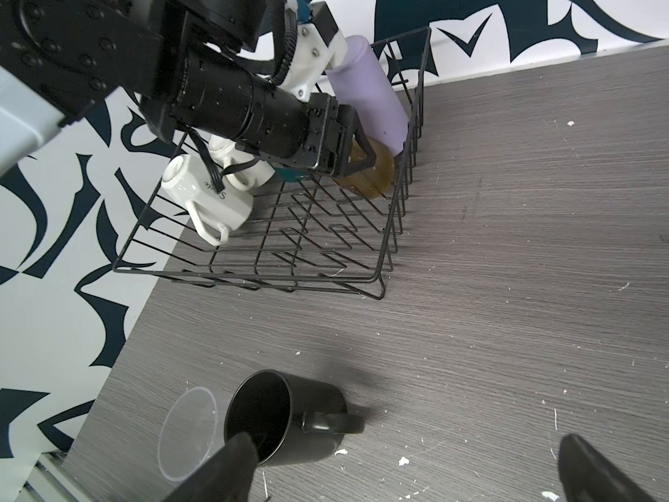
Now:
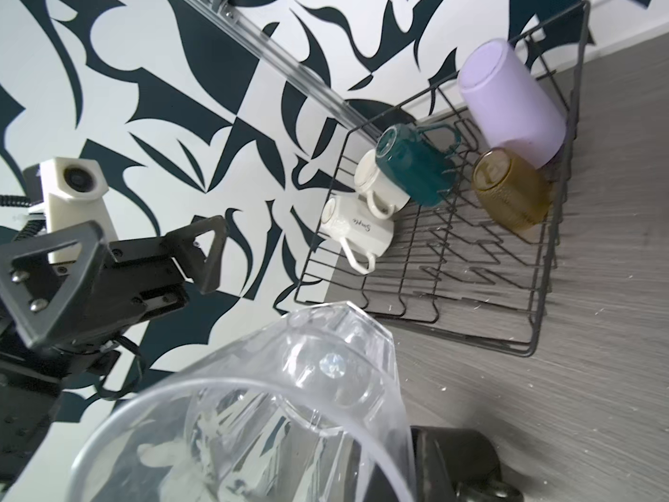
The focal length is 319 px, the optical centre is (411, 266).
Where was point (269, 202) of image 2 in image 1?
[83, 156]
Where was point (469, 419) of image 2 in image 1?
[321, 374]
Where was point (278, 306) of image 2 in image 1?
[83, 289]
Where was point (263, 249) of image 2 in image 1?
[67, 214]
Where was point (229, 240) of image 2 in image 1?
[9, 194]
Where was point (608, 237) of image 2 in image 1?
[440, 213]
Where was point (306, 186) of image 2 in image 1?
[140, 149]
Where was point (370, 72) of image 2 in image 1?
hidden
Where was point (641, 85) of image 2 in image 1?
[465, 108]
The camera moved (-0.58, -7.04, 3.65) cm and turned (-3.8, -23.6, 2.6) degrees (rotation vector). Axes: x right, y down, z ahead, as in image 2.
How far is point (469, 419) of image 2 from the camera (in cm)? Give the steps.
In image 1: (321, 374)
Lens distortion: small, but non-square pixels can throw off triangulation
Estimated depth: about 38.5 cm
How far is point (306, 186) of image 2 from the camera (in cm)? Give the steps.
In image 1: (140, 149)
Lens distortion: small, but non-square pixels can throw off triangulation
Estimated depth: about 73.9 cm
